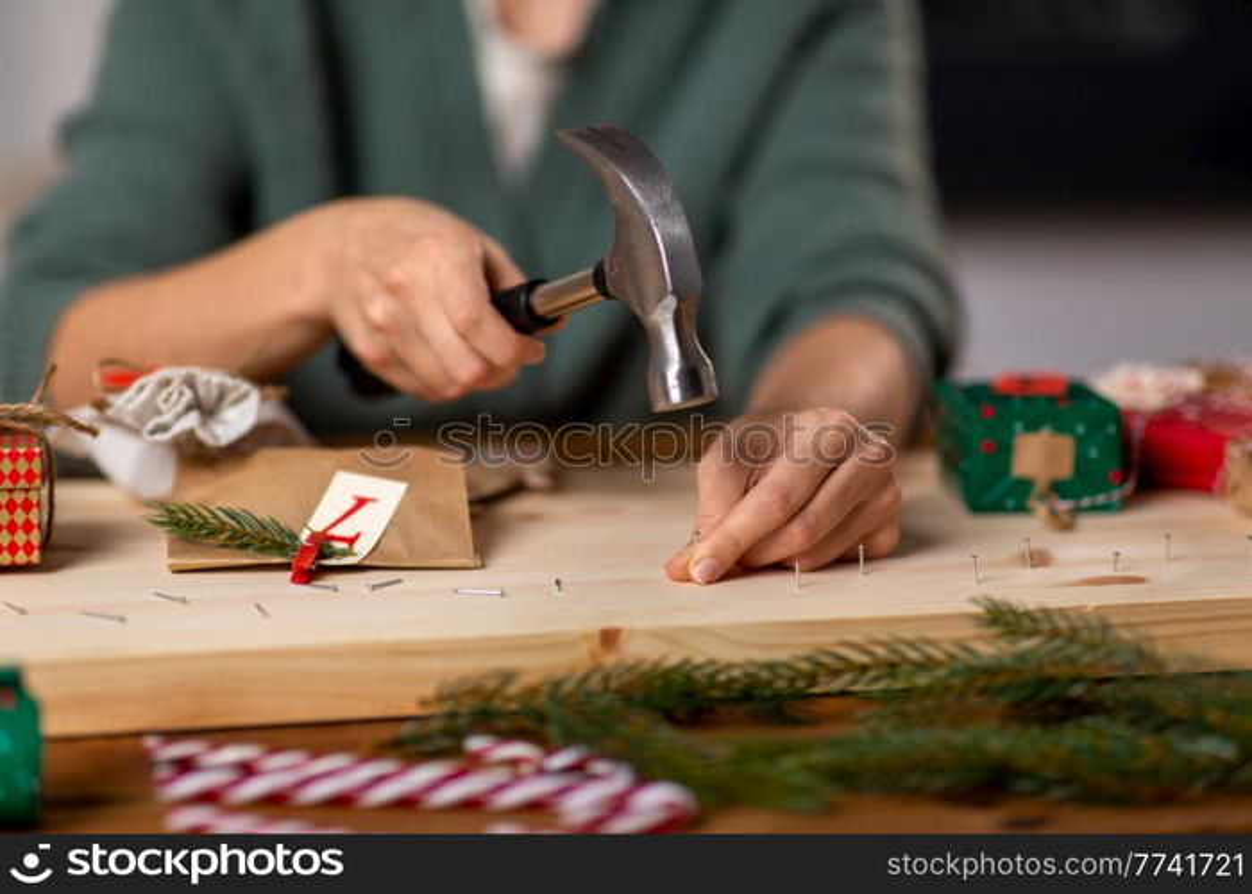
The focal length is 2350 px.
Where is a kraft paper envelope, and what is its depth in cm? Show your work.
Pixel: (304, 487)
Opposite edges: (176, 494), (465, 512)
Size in pixels = sqrt((465 - 176)^2 + (512 - 494)^2) = 290 px
Physical size: about 12.6 cm
Distance = focal length * physical size / size in pixels = 2350 * 12.6 / 290 = 102.1 cm
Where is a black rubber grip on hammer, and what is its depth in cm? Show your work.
Pixel: (499, 301)
Opposite edges: (347, 381), (546, 281)
Size in pixels = sqrt((546 - 347)^2 + (381 - 281)^2) = 223 px
Physical size: about 9.8 cm
Distance = focal length * physical size / size in pixels = 2350 * 9.8 / 223 = 103.3 cm
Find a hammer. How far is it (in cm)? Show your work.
Pixel: (619, 274)
Opposite edges: (387, 392), (676, 199)
Size in pixels = sqrt((676 - 387)^2 + (392 - 199)^2) = 348 px
Physical size: about 13.7 cm
Distance = focal length * physical size / size in pixels = 2350 * 13.7 / 348 = 92.5 cm
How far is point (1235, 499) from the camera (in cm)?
110.8
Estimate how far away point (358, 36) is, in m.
1.442
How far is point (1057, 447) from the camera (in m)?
1.098
